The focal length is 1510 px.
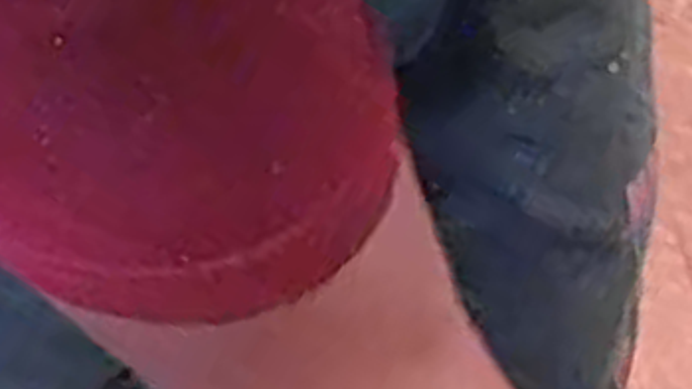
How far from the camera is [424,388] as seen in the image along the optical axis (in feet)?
1.17

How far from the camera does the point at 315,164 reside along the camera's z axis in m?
0.28

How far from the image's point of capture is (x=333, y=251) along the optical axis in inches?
11.22

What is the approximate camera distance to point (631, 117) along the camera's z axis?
67.6cm

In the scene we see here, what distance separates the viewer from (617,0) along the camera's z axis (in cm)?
65.3

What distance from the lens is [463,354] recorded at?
36.4cm

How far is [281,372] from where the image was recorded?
339mm

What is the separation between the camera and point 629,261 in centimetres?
70.3

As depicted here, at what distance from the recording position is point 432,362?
0.36 metres

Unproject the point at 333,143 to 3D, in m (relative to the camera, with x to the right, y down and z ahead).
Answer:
(-0.002, -0.010, 0.282)
